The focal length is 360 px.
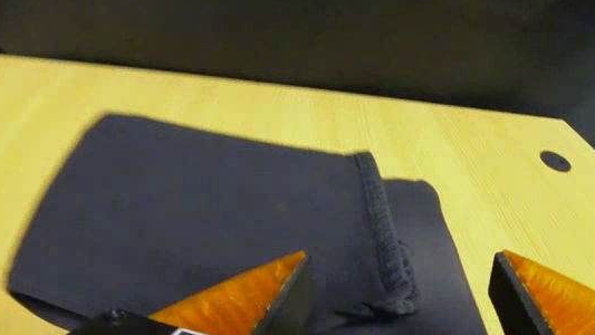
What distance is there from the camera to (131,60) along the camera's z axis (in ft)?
1.517

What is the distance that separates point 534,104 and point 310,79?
39.5cm

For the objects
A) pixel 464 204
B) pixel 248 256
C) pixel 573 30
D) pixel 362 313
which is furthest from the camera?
pixel 573 30

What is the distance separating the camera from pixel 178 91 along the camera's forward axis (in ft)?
1.527

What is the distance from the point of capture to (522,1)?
37.7cm

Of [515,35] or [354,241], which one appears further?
[515,35]

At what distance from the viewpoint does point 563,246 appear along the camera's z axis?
0.293 metres

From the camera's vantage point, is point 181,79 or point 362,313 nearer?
point 362,313

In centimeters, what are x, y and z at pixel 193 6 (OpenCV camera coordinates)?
(-14.8, -21.9, 40.4)

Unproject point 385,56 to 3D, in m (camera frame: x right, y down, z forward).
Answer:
(0.115, -0.171, 0.451)

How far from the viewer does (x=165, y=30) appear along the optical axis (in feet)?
1.405

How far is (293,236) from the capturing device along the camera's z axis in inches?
10.88

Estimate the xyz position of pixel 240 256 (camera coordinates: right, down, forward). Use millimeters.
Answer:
(-45, 73, 254)

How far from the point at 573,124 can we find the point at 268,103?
57.8 centimetres

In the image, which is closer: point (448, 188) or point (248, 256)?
point (248, 256)

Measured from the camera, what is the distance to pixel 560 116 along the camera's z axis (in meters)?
0.532

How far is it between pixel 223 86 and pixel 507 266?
44.0 cm

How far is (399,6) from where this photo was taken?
1.299 ft

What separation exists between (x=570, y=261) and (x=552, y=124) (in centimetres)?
37.0

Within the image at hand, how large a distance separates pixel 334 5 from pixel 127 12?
0.283 m

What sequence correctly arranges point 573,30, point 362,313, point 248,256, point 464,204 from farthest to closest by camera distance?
point 573,30 → point 464,204 → point 248,256 → point 362,313

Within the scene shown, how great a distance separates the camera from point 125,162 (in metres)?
0.312

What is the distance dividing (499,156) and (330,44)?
28.7 centimetres
